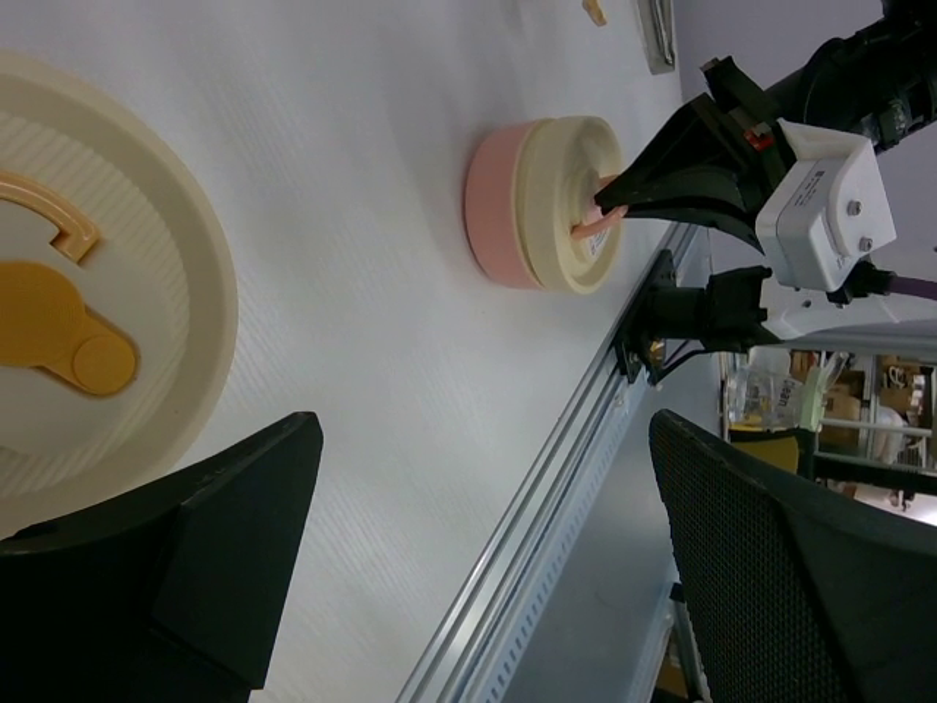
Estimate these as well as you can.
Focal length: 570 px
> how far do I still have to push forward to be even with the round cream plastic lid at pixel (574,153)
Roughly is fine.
24 centimeters
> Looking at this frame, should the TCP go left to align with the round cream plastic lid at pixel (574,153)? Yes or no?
No
